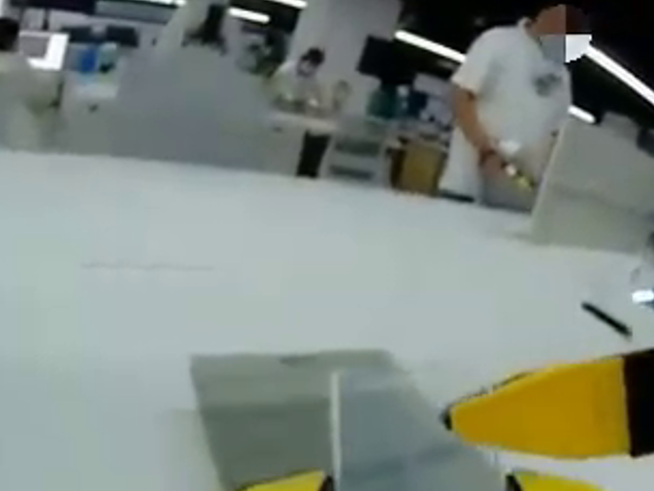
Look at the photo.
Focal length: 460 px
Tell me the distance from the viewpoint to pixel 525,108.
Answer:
1.47 m
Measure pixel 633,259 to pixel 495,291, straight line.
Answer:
1.02 m
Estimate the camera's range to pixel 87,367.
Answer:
0.34 m
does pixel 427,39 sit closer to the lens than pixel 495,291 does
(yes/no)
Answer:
no
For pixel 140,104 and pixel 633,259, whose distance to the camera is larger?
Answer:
pixel 633,259
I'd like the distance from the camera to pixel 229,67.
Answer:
1.23 m
